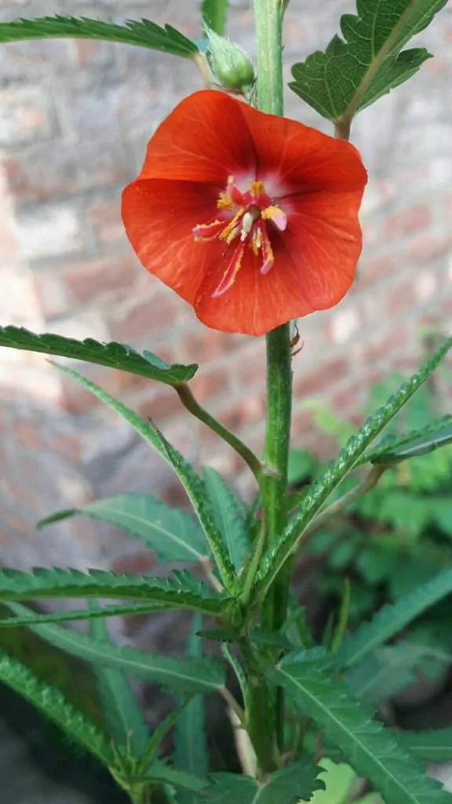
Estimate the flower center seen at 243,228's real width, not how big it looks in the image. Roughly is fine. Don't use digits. twenty millimetres
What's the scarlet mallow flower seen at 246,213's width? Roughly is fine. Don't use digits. fifty-four millimetres
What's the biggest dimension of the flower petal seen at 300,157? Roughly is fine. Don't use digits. thirty millimetres
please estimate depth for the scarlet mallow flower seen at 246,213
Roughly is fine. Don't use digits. two hundred eleven millimetres
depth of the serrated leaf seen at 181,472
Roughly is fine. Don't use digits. two hundred eighteen millimetres
